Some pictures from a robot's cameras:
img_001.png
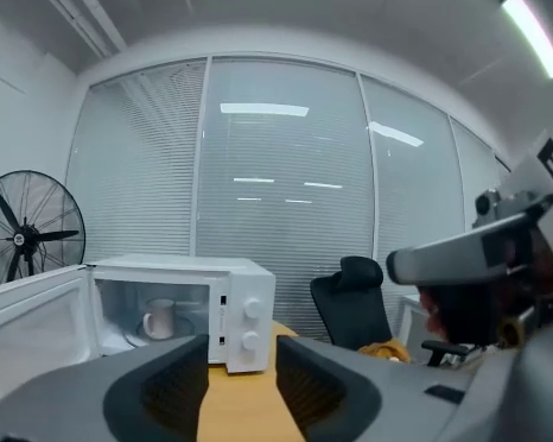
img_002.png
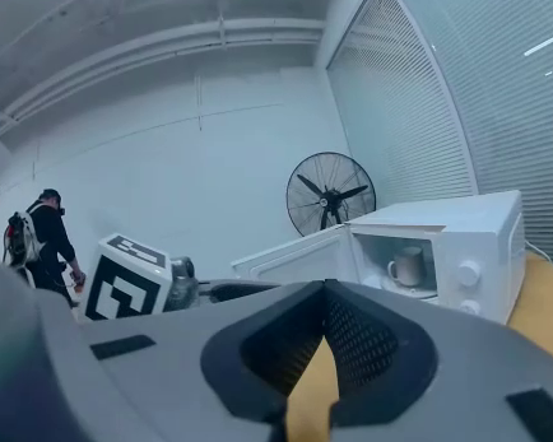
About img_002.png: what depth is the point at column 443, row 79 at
about 19.7 inches
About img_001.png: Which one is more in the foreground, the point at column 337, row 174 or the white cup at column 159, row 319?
the white cup at column 159, row 319
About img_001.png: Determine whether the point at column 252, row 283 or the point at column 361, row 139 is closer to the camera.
the point at column 252, row 283
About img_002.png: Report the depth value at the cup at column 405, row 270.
about 17.5 inches
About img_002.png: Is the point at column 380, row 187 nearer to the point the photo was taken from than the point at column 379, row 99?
no
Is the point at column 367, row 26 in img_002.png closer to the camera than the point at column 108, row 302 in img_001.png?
no
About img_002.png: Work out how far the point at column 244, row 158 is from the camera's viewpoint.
about 68.8 inches
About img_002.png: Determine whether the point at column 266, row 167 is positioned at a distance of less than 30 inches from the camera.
no
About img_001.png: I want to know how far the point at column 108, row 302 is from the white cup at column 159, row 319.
about 6.3 inches
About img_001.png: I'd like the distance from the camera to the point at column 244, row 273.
about 13.7 inches
